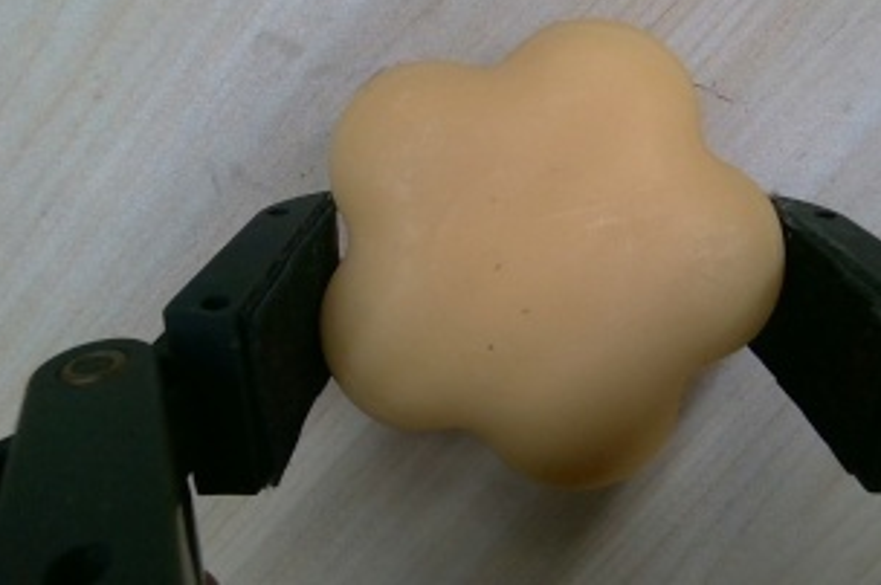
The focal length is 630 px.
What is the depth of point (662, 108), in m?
0.079
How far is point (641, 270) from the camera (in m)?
0.075
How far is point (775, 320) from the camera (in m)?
0.091
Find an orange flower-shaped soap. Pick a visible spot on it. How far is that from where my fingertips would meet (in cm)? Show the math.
Where the fingertips would meet: pixel (560, 249), depth ≈ 11.2 cm
Orange flower-shaped soap: pixel (557, 273), depth ≈ 7.5 cm
Ahead = object depth - fingertip depth = 7.5 - 11.2 = -3.7 cm
Right of the fingertips ≈ -0.4 cm
Down from the fingertips ≈ 0.2 cm
Distance = sqrt(ahead^2 + right^2 + down^2) = sqrt((-3.7)^2 + (-0.4)^2 + 0.2^2) = 3.7 cm
